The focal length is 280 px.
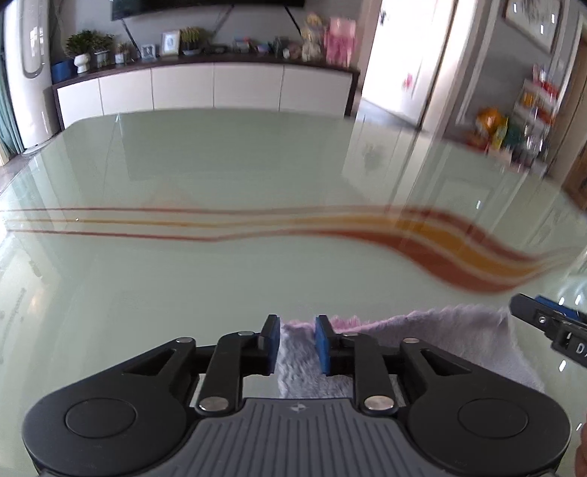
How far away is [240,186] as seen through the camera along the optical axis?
11.61 inches

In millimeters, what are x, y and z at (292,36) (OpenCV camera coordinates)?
(-9, -1254, 1415)

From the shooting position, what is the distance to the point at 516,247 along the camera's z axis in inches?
11.67

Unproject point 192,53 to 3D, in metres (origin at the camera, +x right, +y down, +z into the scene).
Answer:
(-0.608, -1.131, 1.357)

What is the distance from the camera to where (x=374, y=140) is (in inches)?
17.55

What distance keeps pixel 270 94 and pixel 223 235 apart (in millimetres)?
1406

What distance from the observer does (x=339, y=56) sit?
1.387m

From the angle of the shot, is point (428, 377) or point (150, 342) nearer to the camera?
point (428, 377)

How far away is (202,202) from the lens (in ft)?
0.882

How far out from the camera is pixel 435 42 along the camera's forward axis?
1.600 metres

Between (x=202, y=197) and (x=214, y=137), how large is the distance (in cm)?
14.6

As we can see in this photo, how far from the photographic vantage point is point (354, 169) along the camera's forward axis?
0.355 meters

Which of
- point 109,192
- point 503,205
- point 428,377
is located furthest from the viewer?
point 503,205

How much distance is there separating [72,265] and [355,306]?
24.3 centimetres

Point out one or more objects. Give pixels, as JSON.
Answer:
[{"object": "towel", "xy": [426, 333]}]

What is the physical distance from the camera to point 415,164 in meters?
0.405

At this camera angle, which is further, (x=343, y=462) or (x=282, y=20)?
(x=282, y=20)

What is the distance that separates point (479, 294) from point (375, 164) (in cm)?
22.7
